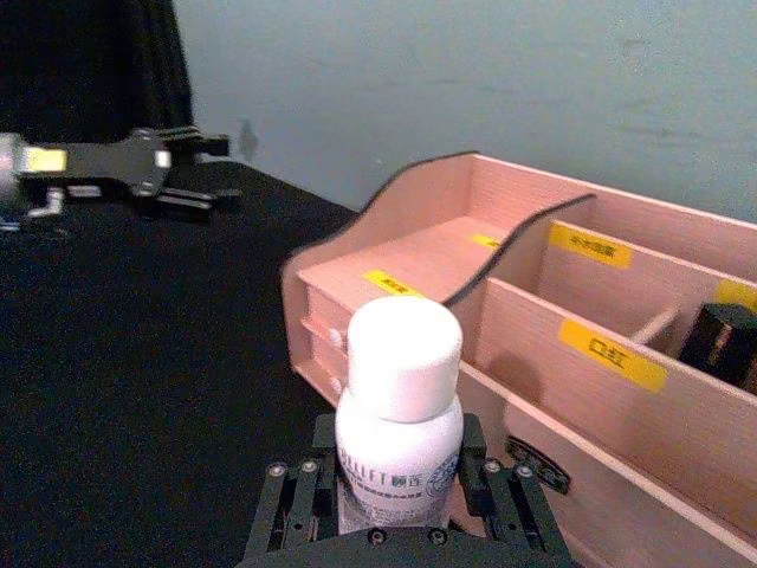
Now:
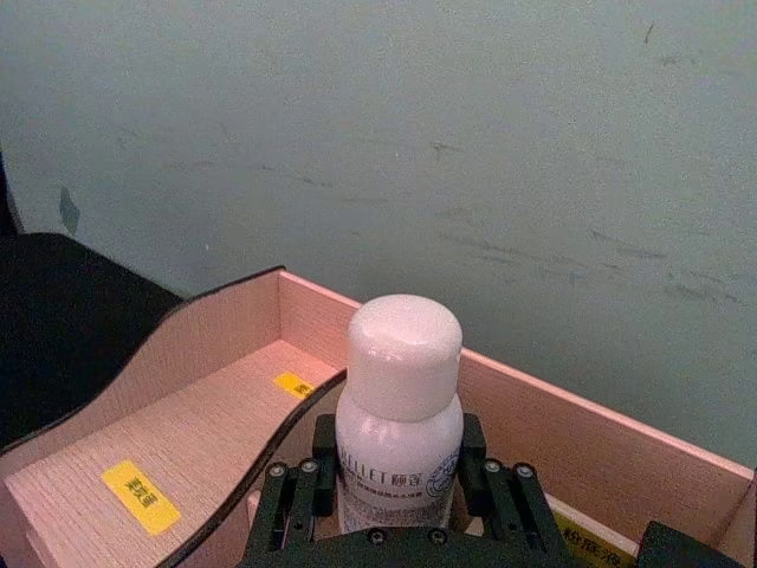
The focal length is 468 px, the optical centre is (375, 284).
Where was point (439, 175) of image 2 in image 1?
[623, 70]
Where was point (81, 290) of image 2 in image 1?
[267, 200]
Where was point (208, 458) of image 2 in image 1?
[435, 274]
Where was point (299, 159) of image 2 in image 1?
[483, 69]
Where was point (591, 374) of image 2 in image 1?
out of view
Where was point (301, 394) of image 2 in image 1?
[493, 246]
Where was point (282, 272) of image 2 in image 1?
[476, 155]
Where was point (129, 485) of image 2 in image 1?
[384, 281]
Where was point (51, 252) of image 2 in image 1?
[236, 174]
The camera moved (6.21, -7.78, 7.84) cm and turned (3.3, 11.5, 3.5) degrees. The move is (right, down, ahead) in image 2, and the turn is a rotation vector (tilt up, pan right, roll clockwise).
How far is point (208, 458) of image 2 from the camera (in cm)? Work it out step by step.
Same point in image 1: (435, 274)
Lens distortion: small
With the camera's turn undone = (435, 274) rotated by (-3.3, -11.5, -3.5) degrees = (341, 300)
Parallax in y = 300 - 458 = -158 px
Pixels from centre = 300 - 284 = 16 px
Depth = (focal length * move down - pixels from centre * move ahead) / parallax = (468 * (-7.78) - 16 * 7.84) / (-158) = (-3641.04 - 125.44) / (-158) = -3766.48 / (-158) = 23.8 cm
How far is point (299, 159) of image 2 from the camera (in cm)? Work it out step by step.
Same point in image 1: (483, 69)
Lens distortion: small
With the camera's turn undone = (483, 69) rotated by (-3.3, -11.5, -3.5) degrees = (374, 102)
Parallax in x = 374 - 299 = 75 px
Pixels from centre = 374 - 375 = -1 px
Depth = (focal length * move right - pixels from centre * move ahead) / parallax = (468 * 6.21 - (-1) * 7.84) / 75 = (2906.28 - (-7.84)) / 75 = 2914.12 / 75 = 38.9 cm
